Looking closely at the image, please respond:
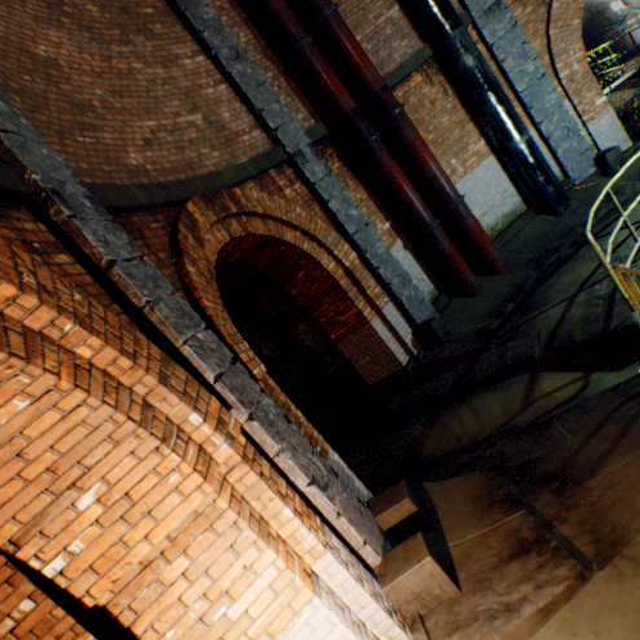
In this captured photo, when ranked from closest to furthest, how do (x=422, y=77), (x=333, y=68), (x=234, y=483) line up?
1. (x=234, y=483)
2. (x=333, y=68)
3. (x=422, y=77)

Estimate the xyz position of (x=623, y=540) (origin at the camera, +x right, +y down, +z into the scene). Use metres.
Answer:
(2.33, 1.70, 3.09)

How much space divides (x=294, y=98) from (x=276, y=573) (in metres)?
8.30

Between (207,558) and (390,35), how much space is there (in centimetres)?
1039

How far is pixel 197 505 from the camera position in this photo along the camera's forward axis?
2335 mm

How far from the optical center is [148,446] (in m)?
2.21

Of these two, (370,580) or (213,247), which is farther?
(213,247)

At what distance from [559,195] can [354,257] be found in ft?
17.3

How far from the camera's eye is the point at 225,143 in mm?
6947

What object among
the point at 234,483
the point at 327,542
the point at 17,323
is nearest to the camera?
the point at 17,323

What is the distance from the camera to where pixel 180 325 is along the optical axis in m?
3.24

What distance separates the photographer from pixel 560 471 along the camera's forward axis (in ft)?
13.1

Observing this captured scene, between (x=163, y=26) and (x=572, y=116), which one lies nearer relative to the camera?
(x=163, y=26)

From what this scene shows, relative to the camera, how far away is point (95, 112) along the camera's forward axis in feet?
16.6

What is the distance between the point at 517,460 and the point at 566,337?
7.83 feet

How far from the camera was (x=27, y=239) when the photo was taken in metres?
2.61

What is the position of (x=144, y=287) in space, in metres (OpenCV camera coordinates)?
(-1.36, -0.24, 3.16)

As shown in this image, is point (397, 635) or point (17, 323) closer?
point (17, 323)

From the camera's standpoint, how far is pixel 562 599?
295 cm

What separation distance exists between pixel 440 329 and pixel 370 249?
2009 mm

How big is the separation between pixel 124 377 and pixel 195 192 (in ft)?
12.9

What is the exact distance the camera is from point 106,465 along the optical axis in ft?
6.92

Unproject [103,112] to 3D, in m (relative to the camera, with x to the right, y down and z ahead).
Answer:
(-2.65, -2.51, 5.18)
